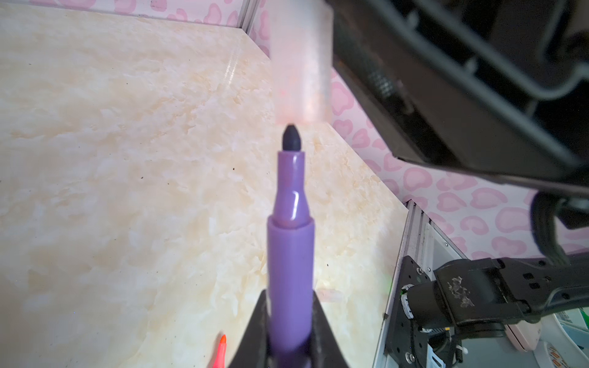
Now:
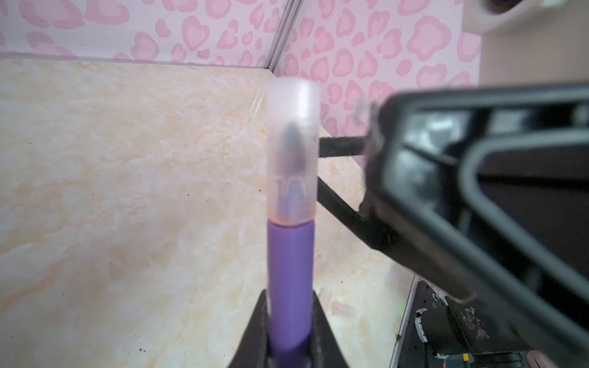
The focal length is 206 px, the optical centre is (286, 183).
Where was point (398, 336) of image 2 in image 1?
[385, 315]
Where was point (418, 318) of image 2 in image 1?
[404, 295]
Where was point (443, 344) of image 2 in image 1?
[428, 318]
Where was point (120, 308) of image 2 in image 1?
[48, 328]
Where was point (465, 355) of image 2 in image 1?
[448, 328]
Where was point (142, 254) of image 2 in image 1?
[78, 255]
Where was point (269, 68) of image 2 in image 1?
[242, 27]
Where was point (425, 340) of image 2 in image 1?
[411, 317]
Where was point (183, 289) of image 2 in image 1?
[138, 294]
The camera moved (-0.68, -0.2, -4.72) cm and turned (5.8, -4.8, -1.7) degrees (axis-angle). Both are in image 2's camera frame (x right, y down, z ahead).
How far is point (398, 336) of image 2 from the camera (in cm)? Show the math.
Match in image 1: (385, 315)
Lens distortion: small, but non-square pixels can throw off triangulation
Estimated depth: about 34.9 cm
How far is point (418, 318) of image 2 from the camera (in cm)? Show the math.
Match in image 1: (404, 295)
Lens distortion: small, but non-square pixels can throw off triangulation
Estimated depth: about 36.7 cm
